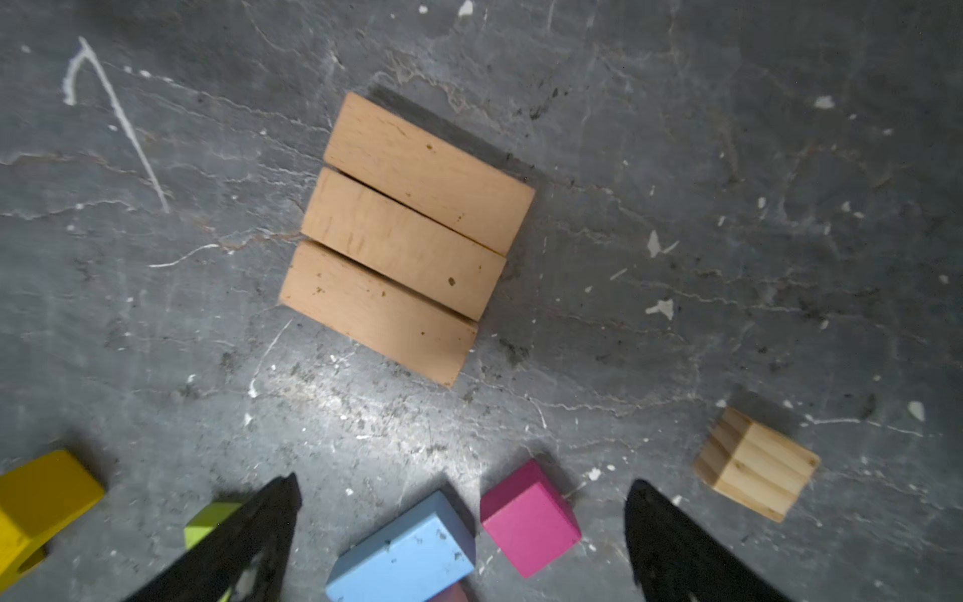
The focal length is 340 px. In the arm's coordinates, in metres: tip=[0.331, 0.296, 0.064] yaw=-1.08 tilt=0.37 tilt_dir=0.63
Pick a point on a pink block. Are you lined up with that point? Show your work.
Pink block: pixel (529, 521)
Going straight down, the gripper lands at: (464, 412)
Offset right in the picture ≈ 0.027 m
Offset up in the picture ≈ -0.037 m
Picture right, in the arm's axes = (cos(yaw), sin(yaw)) = (cos(-1.08), sin(-1.08)) = (0.471, -0.882)
Picture up, in the arm's axes = (-sin(yaw), cos(yaw)) = (0.882, 0.471)
Move = offset right × picture right + offset up × picture up = 0.027 × (0.471, -0.882) + (-0.037) × (0.882, 0.471) = (-0.020, -0.041) m
New position = tip + move = (0.331, 0.296) + (-0.020, -0.041) = (0.311, 0.255) m
Length of the move = √((-0.020)² + (-0.041)²) = 0.046 m
Lined up (within 0.02 m)? 0.046 ≥ 0.02, so no
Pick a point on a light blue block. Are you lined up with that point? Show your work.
Light blue block: pixel (416, 557)
Going straight down, the gripper lands at: (464, 412)
Offset right in the picture ≈ -0.019 m
Offset up in the picture ≈ -0.053 m
Picture right, in the arm's axes = (cos(yaw), sin(yaw)) = (cos(-1.08), sin(-1.08)) = (0.471, -0.882)
Picture up, in the arm's axes = (-sin(yaw), cos(yaw)) = (0.882, 0.471)
Move = offset right × picture right + offset up × picture up = -0.019 × (0.471, -0.882) + (-0.053) × (0.882, 0.471) = (-0.056, -0.008) m
New position = tip + move = (0.331, 0.296) + (-0.056, -0.008) = (0.275, 0.288) m
Length of the move = √((-0.056)² + (-0.008)²) = 0.057 m
Lined up (within 0.02 m)? 0.057 ≥ 0.02, so no
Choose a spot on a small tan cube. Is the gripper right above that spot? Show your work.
Small tan cube: pixel (750, 462)
Going straight down, the gripper lands at: (464, 412)
Offset right in the picture ≈ 0.110 m
Offset up in the picture ≈ -0.011 m
Picture right, in the arm's axes = (cos(yaw), sin(yaw)) = (cos(-1.08), sin(-1.08)) = (0.471, -0.882)
Picture up, in the arm's axes = (-sin(yaw), cos(yaw)) = (0.882, 0.471)
Move = offset right × picture right + offset up × picture up = 0.110 × (0.471, -0.882) + (-0.011) × (0.882, 0.471) = (0.042, -0.102) m
New position = tip + move = (0.331, 0.296) + (0.042, -0.102) = (0.373, 0.194) m
Length of the move = √(0.042² + (-0.102)²) = 0.110 m
Lined up (within 0.02 m)? 0.110 ≥ 0.02, so no
